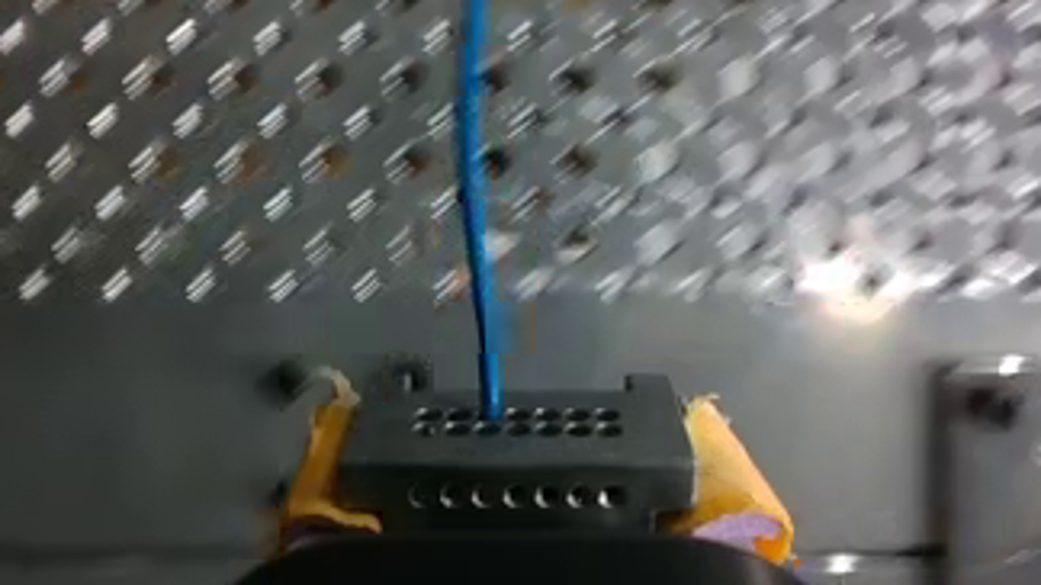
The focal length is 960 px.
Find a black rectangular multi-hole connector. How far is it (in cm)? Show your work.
Pixel: (576, 464)
Opposite edges: (345, 453), (689, 453)
Size in the image = 689 - 345 = 344 px
Physical size: about 4.0 cm
Depth = focal length * physical size / size in the image = 960 * 4.0 / 344 = 11.2 cm
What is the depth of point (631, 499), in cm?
11.0
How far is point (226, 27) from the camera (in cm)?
22.7
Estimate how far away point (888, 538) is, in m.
0.24
